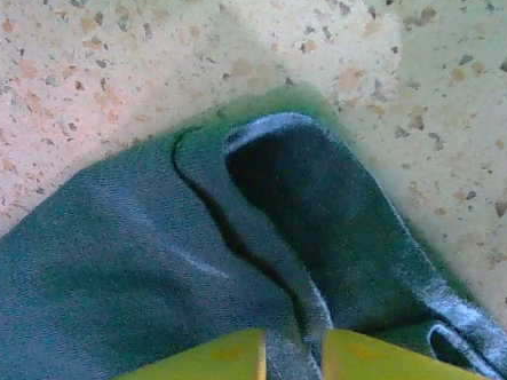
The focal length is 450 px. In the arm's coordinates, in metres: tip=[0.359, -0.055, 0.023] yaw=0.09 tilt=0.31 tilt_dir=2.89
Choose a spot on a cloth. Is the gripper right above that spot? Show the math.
Cloth: at (213, 230)
Where the gripper would land: (302, 324)
Offset right in the image ≈ -0.020 m
Offset up in the image ≈ 0.021 m
Image right, in the arm's axes = (cos(yaw), sin(yaw)) = (cos(0.09), sin(0.09)) = (0.996, 0.090)
Image up, in the arm's axes = (-sin(yaw), cos(yaw)) = (-0.090, 0.996)
Move = offset right · image right + offset up · image up = -0.020 · (0.996, 0.090) + 0.021 · (-0.090, 0.996) = (-0.022, 0.019) m
New position = tip + move = (0.359, -0.055) + (-0.022, 0.019) = (0.337, -0.036) m
Length of the move = √((-0.022)² + 0.019²) = 0.029 m
Lined up (within 0.02 m)? 0.029 ≥ 0.02, so no
